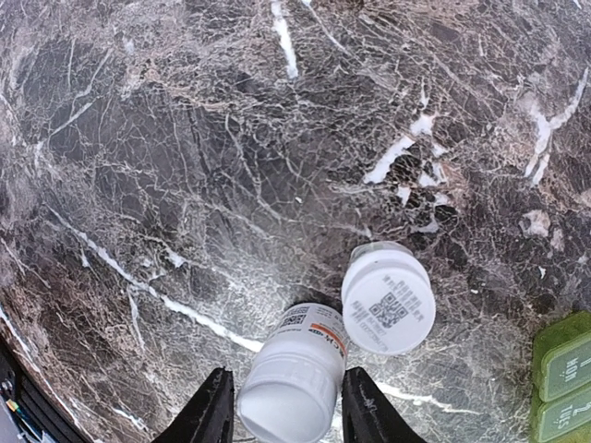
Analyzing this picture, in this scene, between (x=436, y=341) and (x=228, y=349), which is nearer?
(x=436, y=341)

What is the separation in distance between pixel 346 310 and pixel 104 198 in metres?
0.144

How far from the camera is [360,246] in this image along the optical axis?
0.396 ft

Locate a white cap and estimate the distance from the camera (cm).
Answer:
(294, 377), 8.1 cm

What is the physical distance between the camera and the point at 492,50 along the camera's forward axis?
0.339ft

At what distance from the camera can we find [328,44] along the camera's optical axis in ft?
0.395

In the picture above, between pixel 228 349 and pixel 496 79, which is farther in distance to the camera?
pixel 228 349

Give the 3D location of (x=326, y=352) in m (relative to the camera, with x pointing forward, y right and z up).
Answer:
(0.096, 0.013, -0.042)

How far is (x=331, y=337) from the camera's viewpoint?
10.6cm

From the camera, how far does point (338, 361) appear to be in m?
0.097

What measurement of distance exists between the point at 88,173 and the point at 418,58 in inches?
7.13

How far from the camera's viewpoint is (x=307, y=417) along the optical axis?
0.255 feet

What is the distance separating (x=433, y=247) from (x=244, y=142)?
0.301 ft

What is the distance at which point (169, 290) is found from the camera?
0.499 ft

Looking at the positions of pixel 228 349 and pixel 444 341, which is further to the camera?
pixel 228 349

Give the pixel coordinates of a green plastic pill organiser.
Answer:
(563,369)

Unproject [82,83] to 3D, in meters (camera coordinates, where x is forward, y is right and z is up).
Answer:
(0.154, -0.126, 0.085)

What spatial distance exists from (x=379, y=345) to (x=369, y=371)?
0.065 m

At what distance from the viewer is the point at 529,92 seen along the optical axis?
102 millimetres
